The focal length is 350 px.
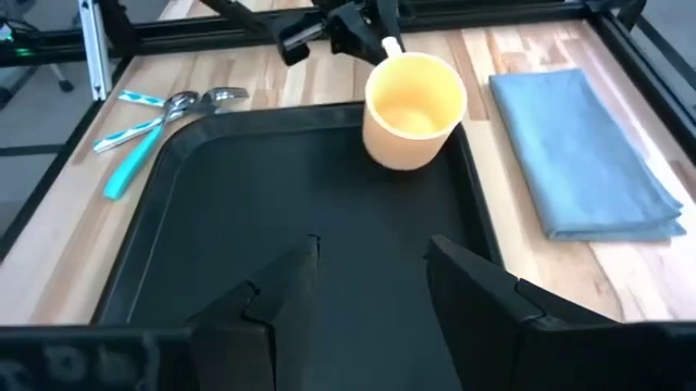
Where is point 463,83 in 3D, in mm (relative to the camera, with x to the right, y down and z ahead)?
(158, -147, 472)

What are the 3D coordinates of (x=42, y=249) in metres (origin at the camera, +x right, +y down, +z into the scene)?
(-0.326, 0.061, 0.377)

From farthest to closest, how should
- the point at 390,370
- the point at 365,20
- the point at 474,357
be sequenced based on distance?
the point at 365,20
the point at 390,370
the point at 474,357

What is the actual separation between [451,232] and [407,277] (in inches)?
2.55

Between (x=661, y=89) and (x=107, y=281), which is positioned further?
(x=661, y=89)

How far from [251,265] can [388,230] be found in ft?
0.45

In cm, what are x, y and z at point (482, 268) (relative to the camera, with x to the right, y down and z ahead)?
(3.2, 1.8, 8.1)

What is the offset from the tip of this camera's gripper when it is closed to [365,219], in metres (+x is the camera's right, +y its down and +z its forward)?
(0.010, 0.009, 0.253)

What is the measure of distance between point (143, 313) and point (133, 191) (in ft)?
0.52

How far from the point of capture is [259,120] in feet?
1.47

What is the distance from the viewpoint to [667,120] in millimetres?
395

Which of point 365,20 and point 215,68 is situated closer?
point 365,20

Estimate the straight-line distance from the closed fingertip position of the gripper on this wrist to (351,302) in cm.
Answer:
21.9

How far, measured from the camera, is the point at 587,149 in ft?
1.23

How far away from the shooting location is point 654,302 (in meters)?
0.29

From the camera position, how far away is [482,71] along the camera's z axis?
1.586 ft

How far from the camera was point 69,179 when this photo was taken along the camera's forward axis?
1.423 feet

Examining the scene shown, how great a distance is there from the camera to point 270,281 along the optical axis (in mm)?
73

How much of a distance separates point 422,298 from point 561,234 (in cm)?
14.6

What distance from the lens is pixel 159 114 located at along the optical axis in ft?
1.61

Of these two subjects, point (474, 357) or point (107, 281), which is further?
point (107, 281)

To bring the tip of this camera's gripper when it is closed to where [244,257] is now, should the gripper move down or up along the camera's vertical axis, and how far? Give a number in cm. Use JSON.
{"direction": "down", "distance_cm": 4.6}

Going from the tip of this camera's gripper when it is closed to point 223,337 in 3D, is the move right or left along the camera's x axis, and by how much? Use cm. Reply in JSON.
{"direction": "left", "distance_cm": 2.5}

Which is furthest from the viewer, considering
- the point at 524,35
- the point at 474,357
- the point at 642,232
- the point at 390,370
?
the point at 524,35

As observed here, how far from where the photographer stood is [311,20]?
360mm

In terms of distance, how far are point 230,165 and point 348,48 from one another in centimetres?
19.2

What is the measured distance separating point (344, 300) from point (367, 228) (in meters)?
0.08
